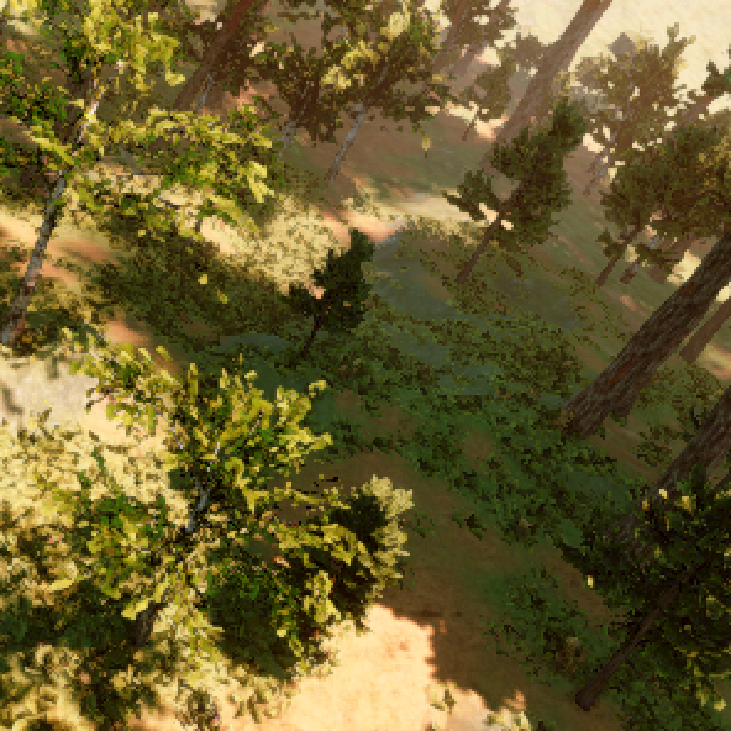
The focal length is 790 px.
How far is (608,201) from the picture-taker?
3749 cm

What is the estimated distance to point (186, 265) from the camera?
24550 millimetres

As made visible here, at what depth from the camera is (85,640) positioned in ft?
41.2

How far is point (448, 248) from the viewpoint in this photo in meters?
36.5

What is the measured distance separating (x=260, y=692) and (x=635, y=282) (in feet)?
121

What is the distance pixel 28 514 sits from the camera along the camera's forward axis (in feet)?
45.0

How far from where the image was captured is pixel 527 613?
17.1 m

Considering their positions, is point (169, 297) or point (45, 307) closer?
point (45, 307)

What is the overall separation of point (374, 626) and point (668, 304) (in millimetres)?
11292

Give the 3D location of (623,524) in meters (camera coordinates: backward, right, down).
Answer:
(-19.60, 6.06, 3.55)

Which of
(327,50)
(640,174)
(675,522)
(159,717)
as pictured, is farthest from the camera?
(640,174)

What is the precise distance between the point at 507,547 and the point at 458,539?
4.14 feet

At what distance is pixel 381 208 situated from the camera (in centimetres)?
3919

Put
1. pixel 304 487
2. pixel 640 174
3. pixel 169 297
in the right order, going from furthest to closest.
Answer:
pixel 640 174, pixel 169 297, pixel 304 487

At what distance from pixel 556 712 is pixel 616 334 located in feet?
71.7

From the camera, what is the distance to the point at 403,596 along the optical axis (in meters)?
16.1

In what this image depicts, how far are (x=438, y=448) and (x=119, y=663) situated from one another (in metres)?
9.67

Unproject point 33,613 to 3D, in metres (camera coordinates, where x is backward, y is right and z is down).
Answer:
(-12.56, -5.06, 3.64)

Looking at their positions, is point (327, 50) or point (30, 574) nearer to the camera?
point (30, 574)

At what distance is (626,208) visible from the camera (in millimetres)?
34816

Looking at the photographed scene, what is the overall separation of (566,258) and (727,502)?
29170 mm

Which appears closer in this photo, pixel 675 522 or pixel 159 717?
pixel 159 717

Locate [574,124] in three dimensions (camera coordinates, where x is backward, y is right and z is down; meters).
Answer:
(-29.72, 8.06, -9.47)
